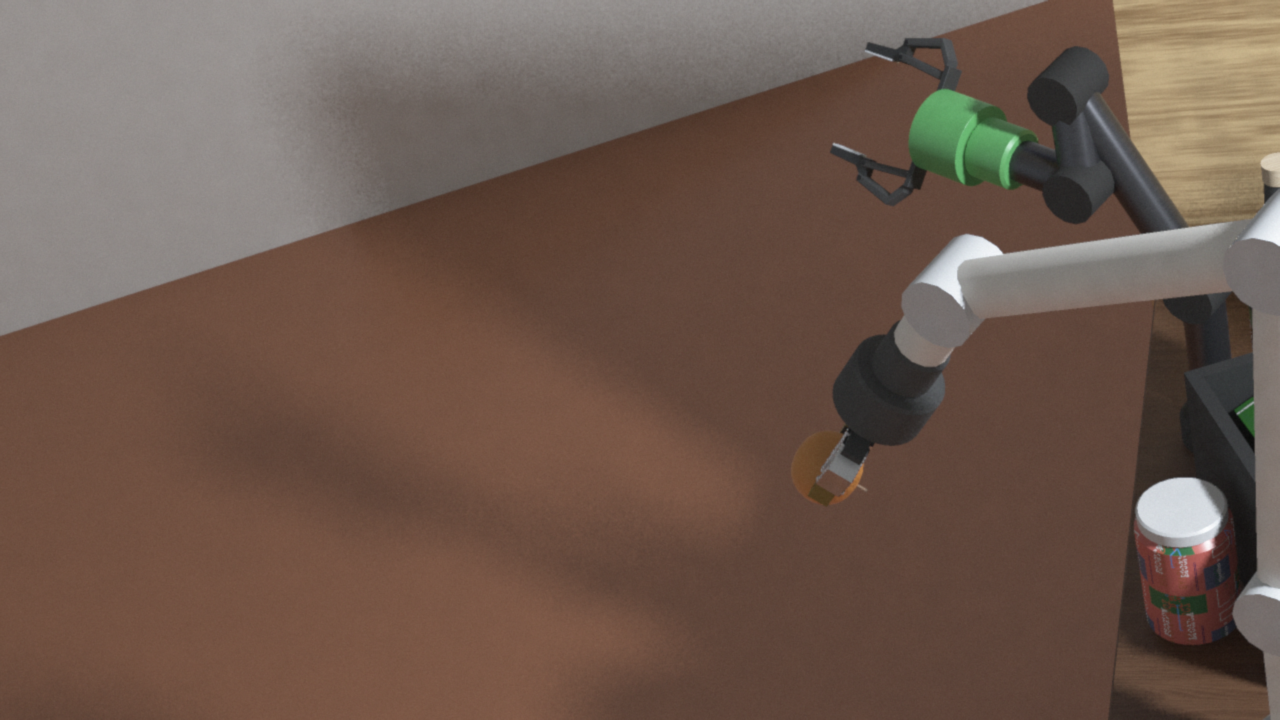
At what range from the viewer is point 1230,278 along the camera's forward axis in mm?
1587

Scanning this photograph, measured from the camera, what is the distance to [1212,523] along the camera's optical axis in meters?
1.966

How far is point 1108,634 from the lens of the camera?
3144 millimetres

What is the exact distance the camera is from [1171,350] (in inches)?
93.54

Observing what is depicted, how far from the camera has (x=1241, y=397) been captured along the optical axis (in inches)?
82.02

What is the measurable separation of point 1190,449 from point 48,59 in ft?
8.516

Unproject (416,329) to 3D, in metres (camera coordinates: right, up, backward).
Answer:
(-0.399, 0.054, -4.144)

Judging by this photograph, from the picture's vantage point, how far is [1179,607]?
201.0 centimetres

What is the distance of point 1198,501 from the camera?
6.536ft

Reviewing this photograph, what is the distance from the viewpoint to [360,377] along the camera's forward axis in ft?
13.331

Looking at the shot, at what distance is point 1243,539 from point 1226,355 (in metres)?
0.215

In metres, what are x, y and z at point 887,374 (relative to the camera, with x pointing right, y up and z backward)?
(0.204, -0.012, -1.917)

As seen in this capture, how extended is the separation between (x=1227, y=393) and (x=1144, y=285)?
0.447 meters

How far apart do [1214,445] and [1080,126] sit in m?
0.310

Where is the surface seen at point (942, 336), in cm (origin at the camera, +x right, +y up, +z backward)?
(24.2, 1.9, -185.4)

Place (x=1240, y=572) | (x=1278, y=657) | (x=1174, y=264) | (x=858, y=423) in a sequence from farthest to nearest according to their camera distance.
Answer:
(x=1240, y=572) > (x=858, y=423) > (x=1278, y=657) > (x=1174, y=264)

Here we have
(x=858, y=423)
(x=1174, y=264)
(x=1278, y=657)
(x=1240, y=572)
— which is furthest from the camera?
(x=1240, y=572)

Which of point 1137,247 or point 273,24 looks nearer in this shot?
point 1137,247

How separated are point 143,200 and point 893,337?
2735 mm

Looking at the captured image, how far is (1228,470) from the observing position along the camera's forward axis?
201.6 centimetres

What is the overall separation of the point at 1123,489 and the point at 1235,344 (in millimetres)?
1035

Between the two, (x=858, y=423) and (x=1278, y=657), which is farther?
(x=858, y=423)
